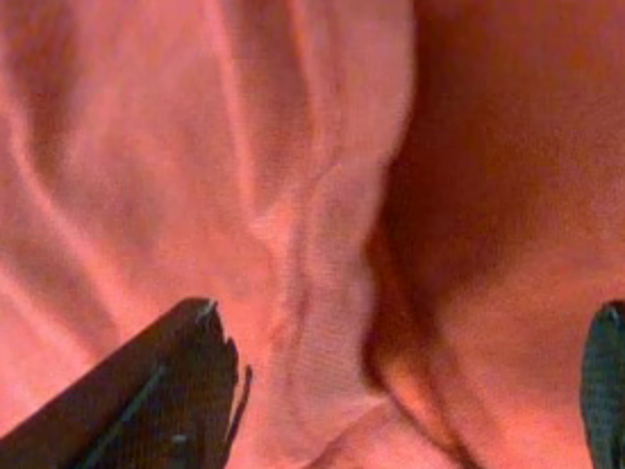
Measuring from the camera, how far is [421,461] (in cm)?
13.1

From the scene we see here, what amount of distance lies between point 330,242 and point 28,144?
0.290ft

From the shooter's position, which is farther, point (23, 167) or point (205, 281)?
point (23, 167)

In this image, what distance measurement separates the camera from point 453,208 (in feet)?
0.41

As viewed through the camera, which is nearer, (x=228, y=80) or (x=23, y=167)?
(x=228, y=80)

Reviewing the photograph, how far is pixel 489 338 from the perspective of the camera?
0.12 m

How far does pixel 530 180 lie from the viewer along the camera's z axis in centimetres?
11.8

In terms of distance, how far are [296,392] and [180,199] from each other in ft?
0.16

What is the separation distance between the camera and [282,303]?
5.66 inches

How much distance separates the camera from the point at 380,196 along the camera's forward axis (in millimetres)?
133

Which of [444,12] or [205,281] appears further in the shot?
[205,281]

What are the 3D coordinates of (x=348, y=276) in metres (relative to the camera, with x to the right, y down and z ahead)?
(0.007, 0.008, 0.134)

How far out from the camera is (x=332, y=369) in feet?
0.45

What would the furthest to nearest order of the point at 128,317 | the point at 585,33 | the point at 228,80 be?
the point at 128,317
the point at 228,80
the point at 585,33

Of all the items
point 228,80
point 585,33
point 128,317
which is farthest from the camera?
point 128,317

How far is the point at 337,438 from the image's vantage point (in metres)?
0.14

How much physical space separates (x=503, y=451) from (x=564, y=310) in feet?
0.09

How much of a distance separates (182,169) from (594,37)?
87mm

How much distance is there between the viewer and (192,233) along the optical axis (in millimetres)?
158

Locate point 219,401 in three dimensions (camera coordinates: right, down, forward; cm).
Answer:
(-1.2, 2.2, 9.9)

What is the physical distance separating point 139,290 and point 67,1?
0.224 feet

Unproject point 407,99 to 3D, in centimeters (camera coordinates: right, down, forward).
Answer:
(1.7, -2.4, 12.9)
